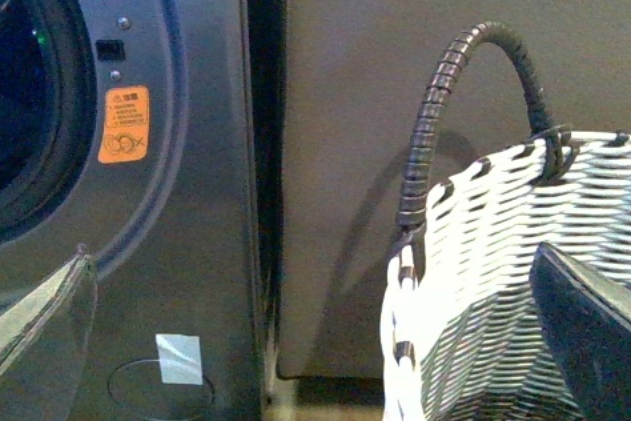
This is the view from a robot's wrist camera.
Is the basket near (474, 383) closest to the right or left edge of the photo?

Right

Which way should the camera pan to bring the basket near (474, 383) to the centre of the view, right or left?

Right

If the dark handle near (489, 32) were slid left in the camera's view with the gripper held still, would the two get closer?

Yes

Suppose the planner mirrors the frame horizontally. Which side, right or left, holds the dark handle near (489, 32)?

Left

